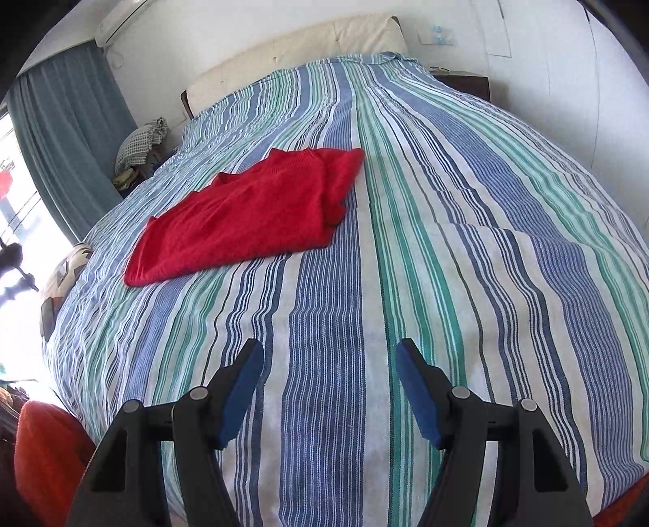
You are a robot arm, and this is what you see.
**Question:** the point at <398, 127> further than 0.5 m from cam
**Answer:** Nope

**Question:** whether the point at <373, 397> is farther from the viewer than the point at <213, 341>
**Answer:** Nope

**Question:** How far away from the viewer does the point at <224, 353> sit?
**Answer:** 0.181 m

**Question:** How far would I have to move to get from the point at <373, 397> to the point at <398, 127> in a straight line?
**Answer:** 0.422 m

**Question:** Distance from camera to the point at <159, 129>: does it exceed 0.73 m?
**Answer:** Yep

